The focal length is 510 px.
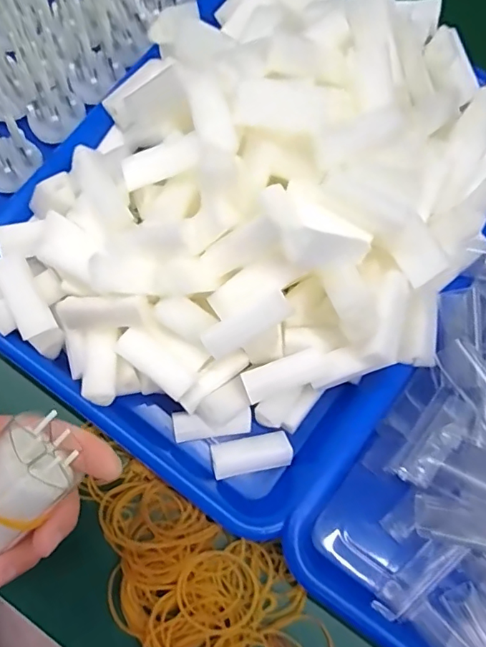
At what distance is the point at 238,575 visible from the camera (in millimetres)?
272

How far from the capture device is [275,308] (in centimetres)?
25.6

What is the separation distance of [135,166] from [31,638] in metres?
0.340

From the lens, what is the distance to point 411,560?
28.3 cm

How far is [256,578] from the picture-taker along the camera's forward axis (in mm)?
275

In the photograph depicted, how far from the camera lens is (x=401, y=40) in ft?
1.068

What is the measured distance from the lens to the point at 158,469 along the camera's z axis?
276mm

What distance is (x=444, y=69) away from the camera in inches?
13.57

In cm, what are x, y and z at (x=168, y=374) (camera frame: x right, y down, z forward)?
(-4.2, 2.9, 26.3)

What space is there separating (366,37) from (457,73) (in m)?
0.079

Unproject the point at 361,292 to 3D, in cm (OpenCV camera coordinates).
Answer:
(5.3, -1.1, 26.0)

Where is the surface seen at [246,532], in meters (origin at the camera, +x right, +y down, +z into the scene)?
(0.000, 0.116, 0.266)

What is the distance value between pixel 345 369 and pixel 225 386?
65 mm

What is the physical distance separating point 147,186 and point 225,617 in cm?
24.0

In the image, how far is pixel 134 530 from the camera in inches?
10.76

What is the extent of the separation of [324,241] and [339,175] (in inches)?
2.49

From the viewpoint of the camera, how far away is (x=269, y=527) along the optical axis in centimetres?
26.6
